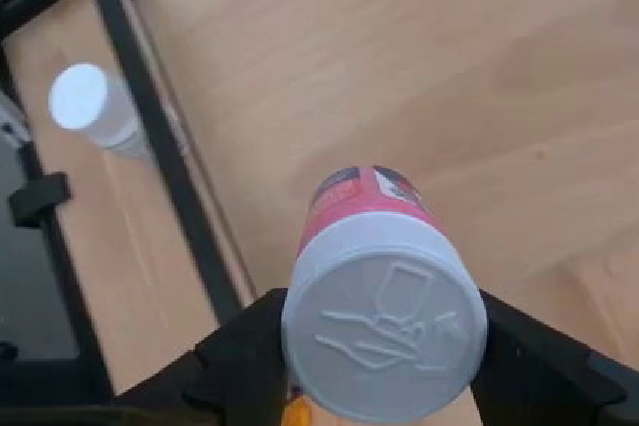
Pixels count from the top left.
**Question:** would the white cap at (384, 310) be more than 0.62 in across
Reply YES or NO.
**Answer:** YES

